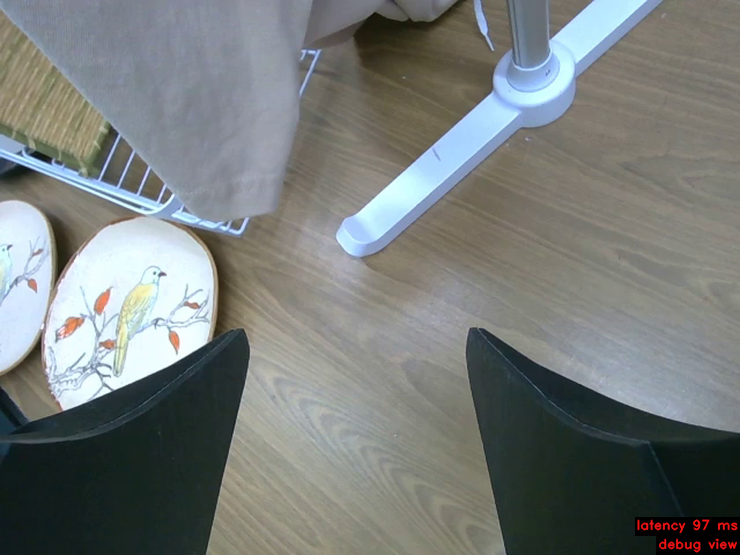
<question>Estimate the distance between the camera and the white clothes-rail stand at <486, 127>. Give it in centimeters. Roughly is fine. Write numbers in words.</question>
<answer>Thirty-three centimetres.</answer>
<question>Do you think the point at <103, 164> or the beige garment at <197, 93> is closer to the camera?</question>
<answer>The beige garment at <197, 93>.</answer>
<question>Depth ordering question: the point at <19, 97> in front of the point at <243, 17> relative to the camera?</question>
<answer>No.</answer>
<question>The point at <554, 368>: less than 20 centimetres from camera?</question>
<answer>No.</answer>
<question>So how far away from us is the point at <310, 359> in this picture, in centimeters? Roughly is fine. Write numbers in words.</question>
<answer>Thirty-six centimetres.</answer>
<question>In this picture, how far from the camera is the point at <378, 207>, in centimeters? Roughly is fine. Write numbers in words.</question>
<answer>Thirty-five centimetres.</answer>
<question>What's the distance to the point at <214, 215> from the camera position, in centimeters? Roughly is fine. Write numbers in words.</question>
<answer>Twenty-five centimetres.</answer>
